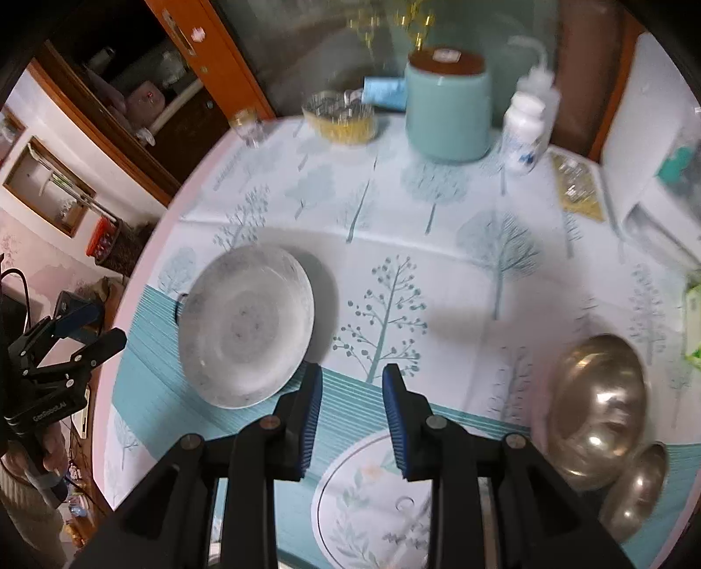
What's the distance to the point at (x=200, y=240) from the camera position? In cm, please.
34.9 cm
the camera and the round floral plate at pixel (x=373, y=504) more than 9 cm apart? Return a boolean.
true
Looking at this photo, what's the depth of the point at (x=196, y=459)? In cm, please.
5.8 cm
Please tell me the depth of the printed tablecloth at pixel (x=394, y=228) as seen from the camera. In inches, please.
10.8 in
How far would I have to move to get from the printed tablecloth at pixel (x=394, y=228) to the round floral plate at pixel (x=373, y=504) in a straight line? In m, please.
0.274 m
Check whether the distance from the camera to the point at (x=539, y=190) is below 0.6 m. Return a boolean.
true
